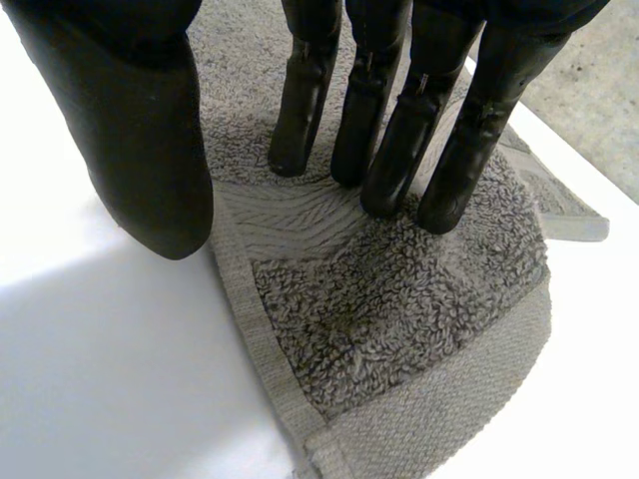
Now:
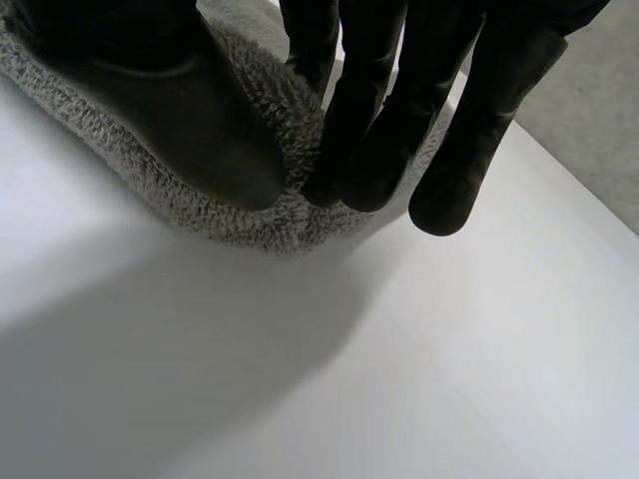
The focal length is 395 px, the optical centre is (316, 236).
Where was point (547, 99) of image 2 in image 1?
[595, 113]
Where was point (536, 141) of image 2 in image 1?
[583, 157]
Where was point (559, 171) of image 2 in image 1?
[610, 188]
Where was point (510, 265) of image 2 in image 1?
[564, 281]
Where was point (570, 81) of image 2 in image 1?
[621, 93]
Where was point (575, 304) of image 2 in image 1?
out of view
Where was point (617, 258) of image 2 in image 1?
out of view
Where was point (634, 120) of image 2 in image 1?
out of view
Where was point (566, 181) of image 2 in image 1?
[618, 199]
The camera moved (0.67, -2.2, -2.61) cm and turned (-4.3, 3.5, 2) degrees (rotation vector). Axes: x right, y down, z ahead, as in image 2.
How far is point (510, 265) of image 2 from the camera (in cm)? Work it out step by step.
Match in image 1: (564, 281)
Lens distortion: small
Without the rotation = (564, 281) rotated by (4.3, -3.5, -2) degrees = (531, 242)
Parallax in y = 242 - 265 = -23 px
Pixels from centre = 242 - 236 = 6 px
Depth = (focal length · move down - pixels from centre · move ahead) / parallax = (395 · (-2.2) - 6 · (-2.61)) / (-23) = (-869 - (-15.66)) / (-23) = -853.34 / (-23) = 37.1 cm
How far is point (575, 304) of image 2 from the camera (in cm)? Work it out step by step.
Match in image 1: out of view, so can't triangulate
Estimated depth ≈ 38.6 cm
